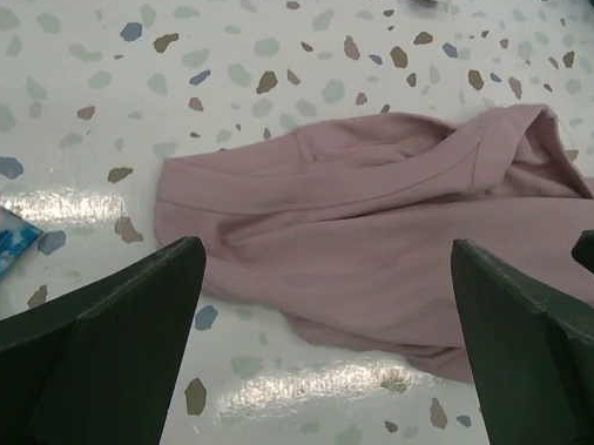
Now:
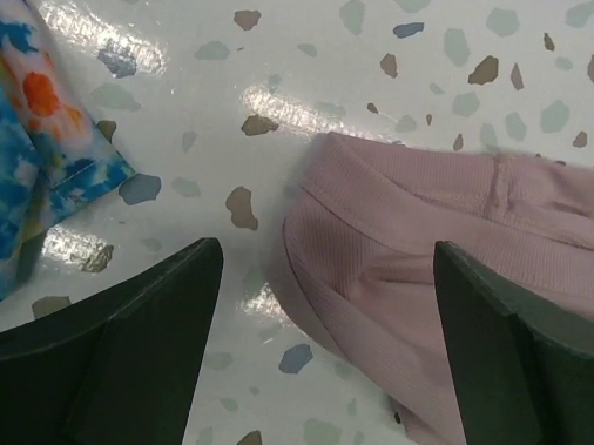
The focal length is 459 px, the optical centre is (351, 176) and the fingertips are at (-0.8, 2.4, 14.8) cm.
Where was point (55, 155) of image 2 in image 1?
out of view
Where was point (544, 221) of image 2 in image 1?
[343, 159]
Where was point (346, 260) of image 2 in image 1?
[212, 234]
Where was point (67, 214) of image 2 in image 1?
[4, 270]
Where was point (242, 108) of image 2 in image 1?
[103, 167]
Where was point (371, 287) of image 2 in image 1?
[235, 245]
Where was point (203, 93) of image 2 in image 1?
[73, 167]
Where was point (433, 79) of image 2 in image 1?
[231, 101]
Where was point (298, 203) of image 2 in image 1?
[161, 211]
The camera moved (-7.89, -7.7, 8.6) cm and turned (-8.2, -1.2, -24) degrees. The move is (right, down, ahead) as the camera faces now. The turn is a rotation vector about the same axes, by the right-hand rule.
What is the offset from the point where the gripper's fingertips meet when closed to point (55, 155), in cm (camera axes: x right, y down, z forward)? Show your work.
Match in image 1: out of view, so can't triangulate
Depth ≈ 15.8 cm
Right of the camera = (x - centre x) · depth / focal length = (55 - 351) · 15.8 / 459 = -10.2 cm
Down from the camera = (y - centre y) · depth / focal length = (155 - 176) · 15.8 / 459 = -0.7 cm
Offset = (right, down, depth) - fingertips = (-10.2, -0.7, 15.8) - (-0.8, 2.4, 14.8) = (-9.4, -3.1, 1.0) cm
Would the fingertips close on that exact spot? no
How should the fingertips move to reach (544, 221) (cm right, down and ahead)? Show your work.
Match in image 1: (343, 159)
Lens distortion: small
With the camera's turn undone = (343, 159) rotated by (8.2, 1.2, 24) degrees = (374, 95)
Parallax in x = 374 - 544 = -170 px
Pixels from centre = 374 - 351 = 23 px
Depth = (focal length · move right - pixels from centre · move ahead) / parallax = (459 · (-7.89) - 23 · 8.6) / (-170) = (-3621.51 - 197.8) / (-170) = -3819.31 / (-170) = 22.5 cm
Right of the camera = (x - centre x) · depth / focal length = (544 - 351) · 22.5 / 459 = 9.5 cm
Down from the camera = (y - centre y) · depth / focal length = (221 - 176) · 22.5 / 459 = 2.2 cm
Offset = (right, down, depth) - fingertips = (9.5, 2.2, 22.5) - (-0.8, 2.4, 14.8) = (10.3, -0.2, 7.7) cm
Would the fingertips close on that exact spot? no
